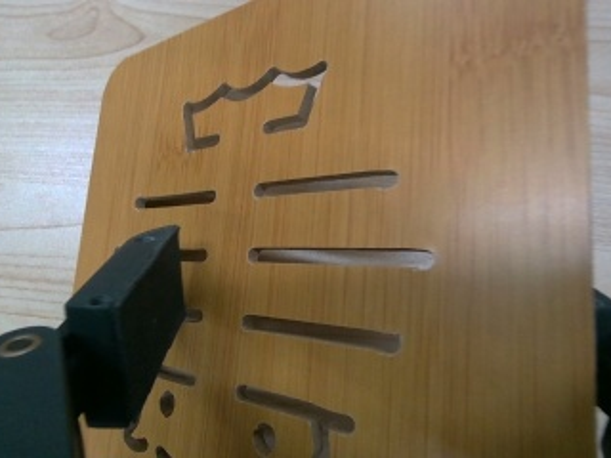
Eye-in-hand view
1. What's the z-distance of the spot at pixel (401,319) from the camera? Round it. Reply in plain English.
The distance between the camera and the spot at pixel (401,319) comes out to 3 in.
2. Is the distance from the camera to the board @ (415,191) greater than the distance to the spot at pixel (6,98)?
no
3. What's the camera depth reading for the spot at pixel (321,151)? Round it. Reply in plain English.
The spot at pixel (321,151) is at a depth of 3 in.
